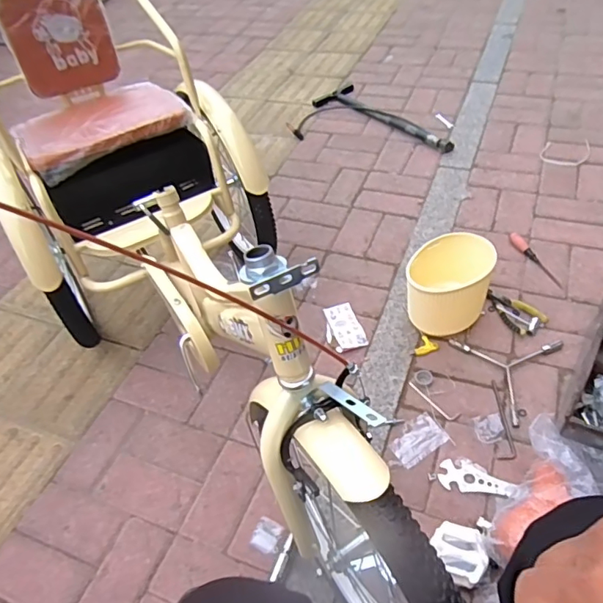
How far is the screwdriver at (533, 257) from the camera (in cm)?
130.3
